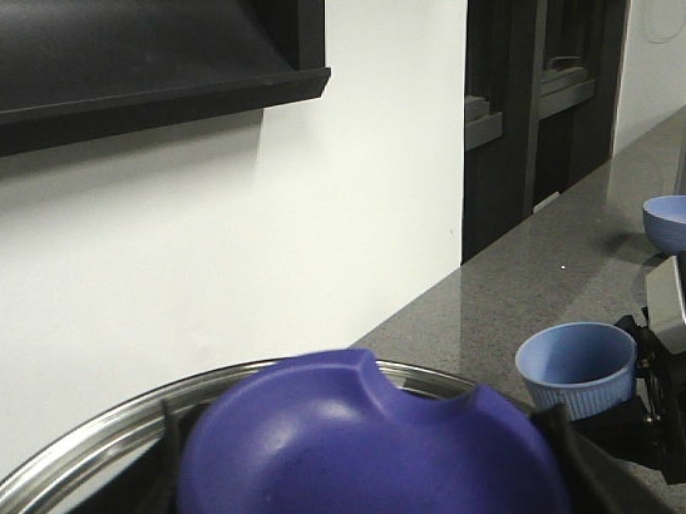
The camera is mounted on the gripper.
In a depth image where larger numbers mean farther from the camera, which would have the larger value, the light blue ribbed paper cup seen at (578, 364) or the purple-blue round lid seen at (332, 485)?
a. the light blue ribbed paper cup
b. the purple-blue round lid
a.
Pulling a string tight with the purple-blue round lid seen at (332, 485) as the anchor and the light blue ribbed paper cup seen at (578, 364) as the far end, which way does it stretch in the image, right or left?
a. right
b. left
a.
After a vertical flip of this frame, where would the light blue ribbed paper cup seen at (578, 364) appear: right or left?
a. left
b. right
b.
